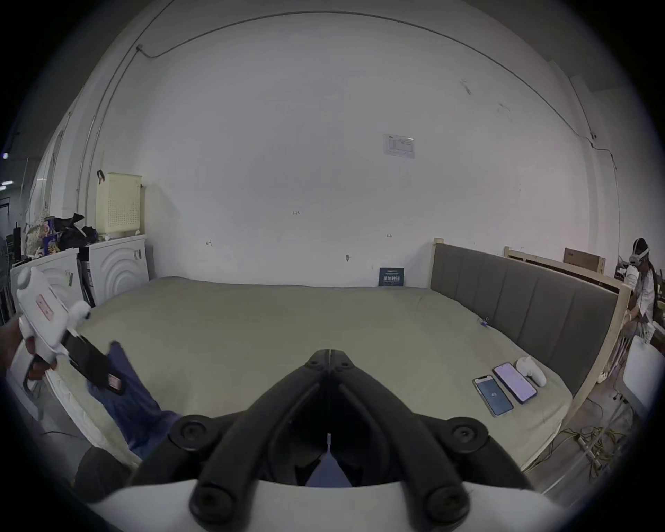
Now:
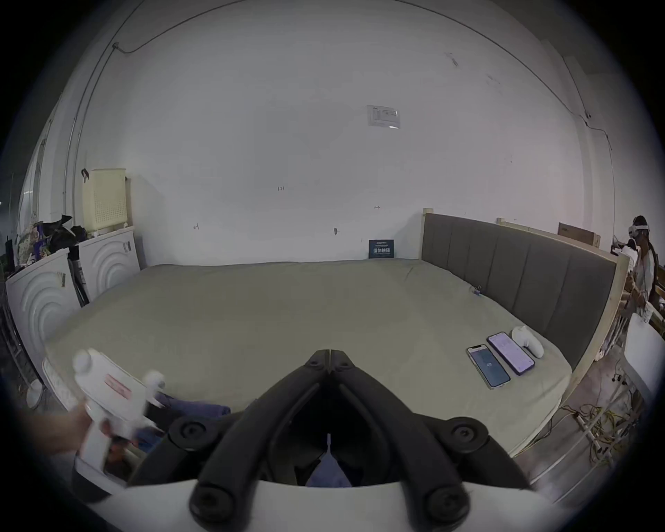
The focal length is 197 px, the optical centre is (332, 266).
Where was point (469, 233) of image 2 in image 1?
[478, 265]
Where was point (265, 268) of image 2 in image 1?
[276, 290]
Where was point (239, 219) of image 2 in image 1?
[253, 239]
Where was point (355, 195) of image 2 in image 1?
[368, 223]
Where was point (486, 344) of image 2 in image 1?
[491, 374]
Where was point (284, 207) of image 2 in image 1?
[298, 231]
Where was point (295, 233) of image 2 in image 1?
[307, 257]
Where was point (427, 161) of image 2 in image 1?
[439, 191]
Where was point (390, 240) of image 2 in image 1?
[401, 269]
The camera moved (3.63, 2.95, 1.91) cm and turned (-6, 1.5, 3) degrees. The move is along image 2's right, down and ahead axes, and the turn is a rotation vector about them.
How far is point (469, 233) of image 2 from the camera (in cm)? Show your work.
In image 1: (478, 265)
Lens distortion: too large to triangulate
Estimated depth ≈ 74.8 cm
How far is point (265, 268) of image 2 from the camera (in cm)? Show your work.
In image 1: (276, 290)
Lens distortion: small
With the camera's turn undone = (276, 290) rotated by (6, -1.5, -3) degrees = (272, 272)
Shift in x = 272 − 265 = 7 px, too small to triangulate
Estimated depth ≈ 111.6 cm
